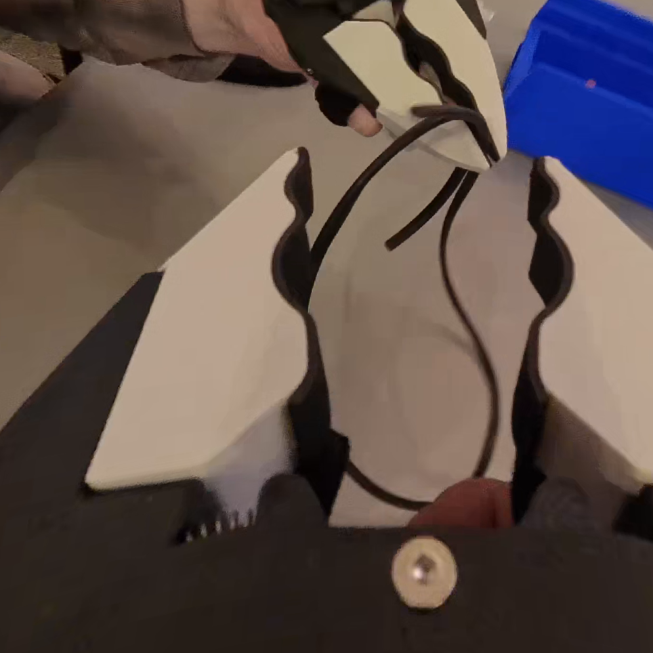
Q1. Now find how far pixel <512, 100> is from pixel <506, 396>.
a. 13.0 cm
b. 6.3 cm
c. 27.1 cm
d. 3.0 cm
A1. c

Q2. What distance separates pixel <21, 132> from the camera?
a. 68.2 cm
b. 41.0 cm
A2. b

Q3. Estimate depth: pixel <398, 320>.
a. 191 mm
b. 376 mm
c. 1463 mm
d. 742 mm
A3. b

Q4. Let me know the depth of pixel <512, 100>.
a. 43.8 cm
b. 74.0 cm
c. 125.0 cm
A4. a

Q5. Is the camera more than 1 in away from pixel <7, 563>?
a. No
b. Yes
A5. b

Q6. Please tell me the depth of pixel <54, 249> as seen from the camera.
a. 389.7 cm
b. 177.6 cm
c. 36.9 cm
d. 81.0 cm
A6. c

